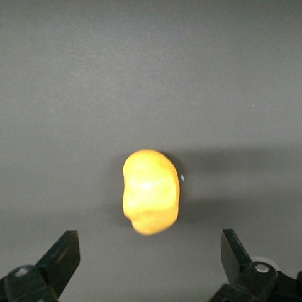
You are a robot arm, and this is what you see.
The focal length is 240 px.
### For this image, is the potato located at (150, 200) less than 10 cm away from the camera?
no

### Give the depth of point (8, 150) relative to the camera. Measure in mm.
approximately 301 mm

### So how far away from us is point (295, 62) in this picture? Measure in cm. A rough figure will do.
approximately 27 cm

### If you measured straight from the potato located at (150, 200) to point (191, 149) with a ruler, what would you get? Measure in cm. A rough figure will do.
approximately 8 cm

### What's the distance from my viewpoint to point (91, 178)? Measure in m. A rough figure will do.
approximately 0.30 m

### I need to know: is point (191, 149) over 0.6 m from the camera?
no

